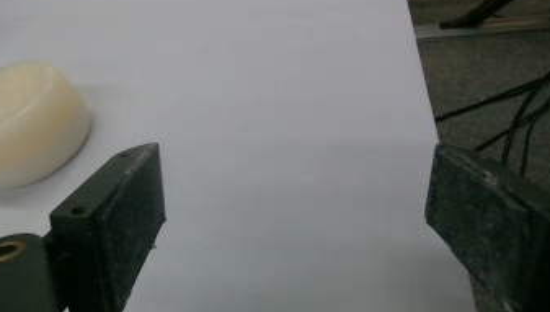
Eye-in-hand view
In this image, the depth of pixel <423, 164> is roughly 0.139 m.
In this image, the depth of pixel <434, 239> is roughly 0.120 m.
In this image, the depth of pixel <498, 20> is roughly 1.171 m.
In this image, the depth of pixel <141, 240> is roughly 0.080 m.
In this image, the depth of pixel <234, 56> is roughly 0.208 m.
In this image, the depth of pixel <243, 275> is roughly 0.124 m.
